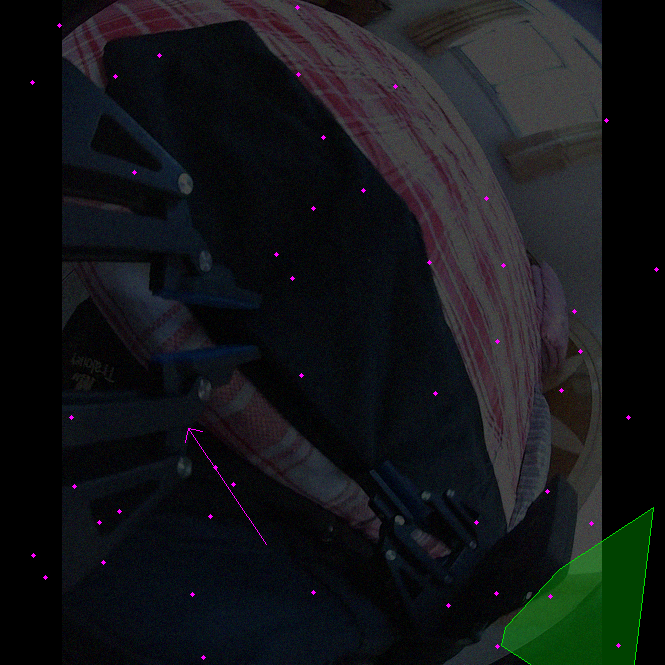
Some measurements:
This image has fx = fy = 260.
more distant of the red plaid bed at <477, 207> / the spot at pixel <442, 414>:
the red plaid bed at <477, 207>
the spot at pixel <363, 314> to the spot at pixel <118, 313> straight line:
14.6 centimeters
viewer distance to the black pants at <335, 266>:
15.2 centimeters
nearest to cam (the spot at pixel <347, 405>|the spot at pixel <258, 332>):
the spot at pixel <258, 332>
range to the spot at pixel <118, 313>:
10.1 centimeters
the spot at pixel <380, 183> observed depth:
17.0 centimeters
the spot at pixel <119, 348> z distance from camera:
12.0 centimeters
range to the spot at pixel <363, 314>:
16.2 centimeters
